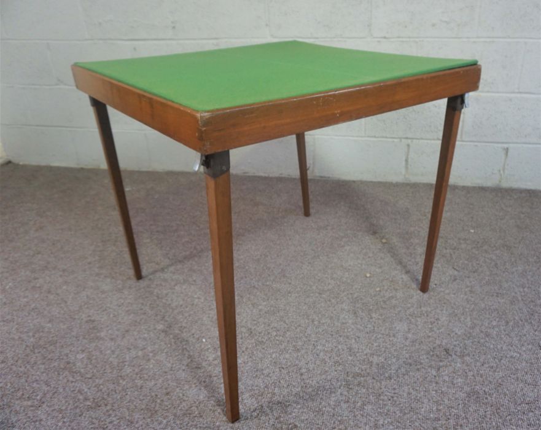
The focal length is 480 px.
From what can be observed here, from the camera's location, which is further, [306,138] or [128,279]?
[306,138]

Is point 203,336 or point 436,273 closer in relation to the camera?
point 203,336

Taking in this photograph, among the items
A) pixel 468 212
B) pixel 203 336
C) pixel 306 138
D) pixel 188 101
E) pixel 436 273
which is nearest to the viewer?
pixel 188 101

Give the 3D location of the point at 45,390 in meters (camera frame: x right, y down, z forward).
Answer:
(-0.39, 0.30, 0.82)

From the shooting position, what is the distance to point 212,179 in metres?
0.58

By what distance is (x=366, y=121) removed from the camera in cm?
157

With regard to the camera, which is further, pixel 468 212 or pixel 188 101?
pixel 468 212

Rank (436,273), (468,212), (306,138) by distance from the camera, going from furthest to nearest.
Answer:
(306,138), (468,212), (436,273)

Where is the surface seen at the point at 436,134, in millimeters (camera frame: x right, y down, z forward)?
(536, -260, 1538)

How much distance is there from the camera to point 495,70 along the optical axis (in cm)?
143

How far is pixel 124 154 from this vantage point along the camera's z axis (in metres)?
1.83

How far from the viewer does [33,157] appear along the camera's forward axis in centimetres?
191

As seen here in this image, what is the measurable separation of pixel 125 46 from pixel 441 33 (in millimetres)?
1028

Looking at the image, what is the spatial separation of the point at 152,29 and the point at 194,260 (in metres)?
0.86

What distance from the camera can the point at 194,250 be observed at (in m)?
1.24

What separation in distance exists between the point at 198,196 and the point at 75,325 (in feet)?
2.22

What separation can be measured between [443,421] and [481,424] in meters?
0.06

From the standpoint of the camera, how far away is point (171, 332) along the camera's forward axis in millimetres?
952

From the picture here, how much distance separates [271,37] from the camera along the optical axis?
1.53m

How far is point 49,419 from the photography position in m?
0.77

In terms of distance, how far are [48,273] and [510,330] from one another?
3.41 feet

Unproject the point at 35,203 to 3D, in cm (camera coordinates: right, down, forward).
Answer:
(-76, -4, 156)

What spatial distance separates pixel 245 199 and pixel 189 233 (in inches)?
10.5
